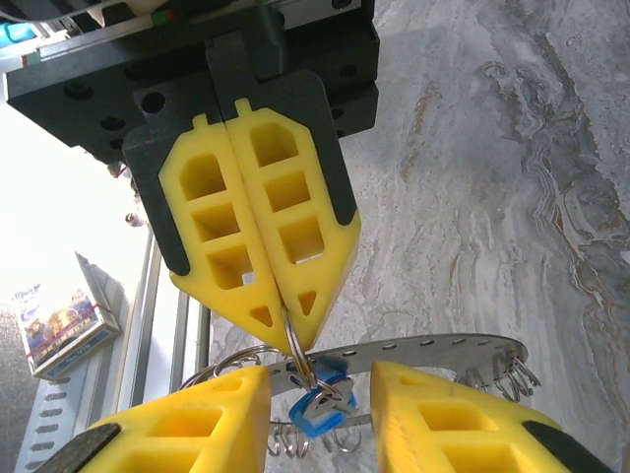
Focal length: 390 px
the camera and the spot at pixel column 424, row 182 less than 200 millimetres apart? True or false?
False.
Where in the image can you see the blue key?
column 325, row 412
